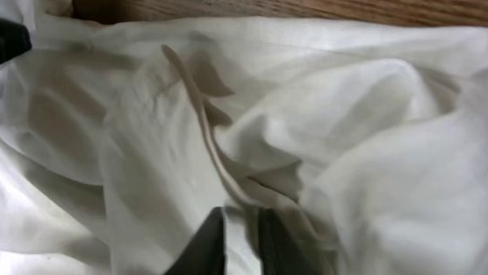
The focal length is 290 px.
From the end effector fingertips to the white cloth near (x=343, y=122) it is 4.5 centimetres.
